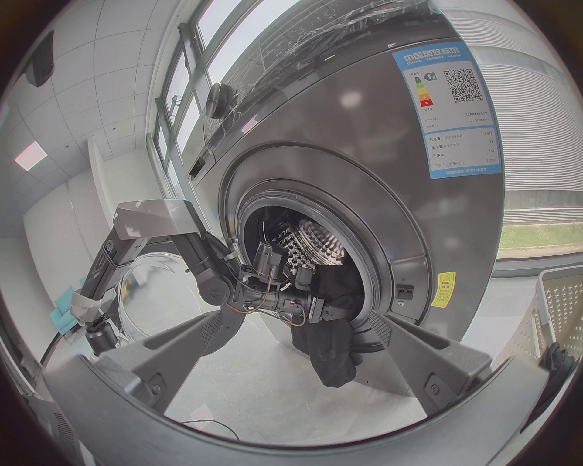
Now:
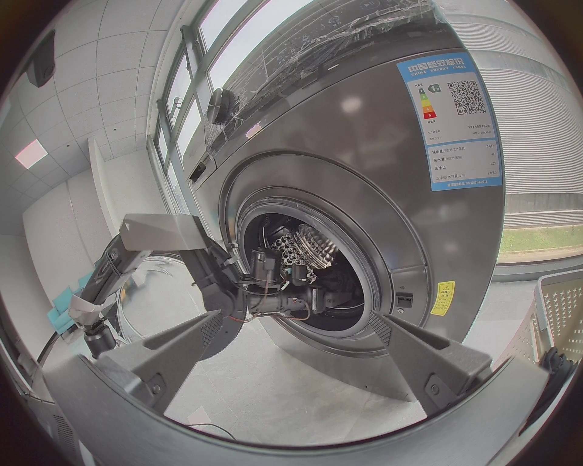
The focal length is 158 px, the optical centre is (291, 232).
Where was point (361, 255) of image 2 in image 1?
[361, 246]
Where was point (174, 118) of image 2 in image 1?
[173, 116]
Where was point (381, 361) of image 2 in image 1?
[382, 356]
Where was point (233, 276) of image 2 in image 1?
[234, 271]
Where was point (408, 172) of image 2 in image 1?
[406, 161]
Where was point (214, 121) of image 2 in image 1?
[212, 115]
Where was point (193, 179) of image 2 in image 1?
[193, 175]
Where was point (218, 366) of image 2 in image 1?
[220, 361]
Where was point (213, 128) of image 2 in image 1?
[212, 123]
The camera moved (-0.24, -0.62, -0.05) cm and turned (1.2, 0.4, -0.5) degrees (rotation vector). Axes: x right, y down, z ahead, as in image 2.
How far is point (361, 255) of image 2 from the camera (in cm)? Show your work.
Match in image 1: (361, 246)
Lens distortion: small
Without the rotation = (361, 246) rotated by (-1.2, -0.4, 0.5) degrees = (360, 250)
Shift in y = 250 - 255 = -5 px, too small to triangulate
Estimated depth ≈ 18.0 cm
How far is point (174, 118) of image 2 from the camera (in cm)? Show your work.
Match in image 1: (173, 116)
Lens distortion: too large to triangulate
Estimated depth ≈ 165.9 cm
